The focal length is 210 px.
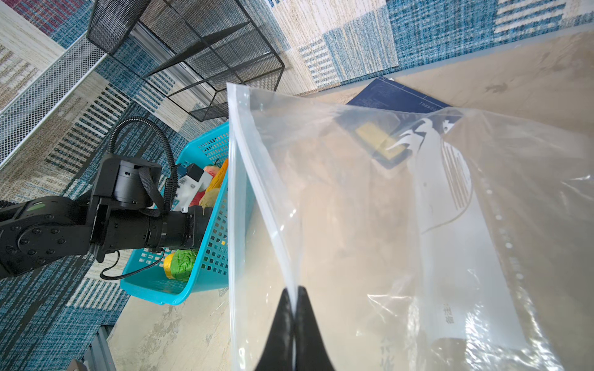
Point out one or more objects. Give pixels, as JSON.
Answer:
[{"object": "clear glossy zip-top bag", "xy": [353, 231]}]

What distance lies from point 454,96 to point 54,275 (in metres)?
0.94

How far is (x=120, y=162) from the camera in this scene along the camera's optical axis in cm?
27.4

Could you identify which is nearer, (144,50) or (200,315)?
(200,315)

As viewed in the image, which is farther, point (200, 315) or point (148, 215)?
point (200, 315)

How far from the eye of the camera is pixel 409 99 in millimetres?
352

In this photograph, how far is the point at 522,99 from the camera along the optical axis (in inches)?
10.52

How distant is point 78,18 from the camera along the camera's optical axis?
53.9cm

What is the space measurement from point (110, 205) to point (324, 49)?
0.47 m

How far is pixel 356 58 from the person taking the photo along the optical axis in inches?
17.74

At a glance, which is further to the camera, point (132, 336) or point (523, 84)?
point (132, 336)

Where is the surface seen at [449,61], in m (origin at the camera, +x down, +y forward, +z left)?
(-0.197, 0.363, -0.271)

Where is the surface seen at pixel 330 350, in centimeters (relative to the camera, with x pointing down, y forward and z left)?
(18.4, 24.4, -4.3)

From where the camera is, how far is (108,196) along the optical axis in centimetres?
26.8

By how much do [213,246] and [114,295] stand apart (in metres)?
0.53

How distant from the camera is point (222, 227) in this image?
37.6 cm

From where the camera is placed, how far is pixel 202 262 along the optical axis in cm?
32.3

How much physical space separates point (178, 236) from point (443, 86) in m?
0.49
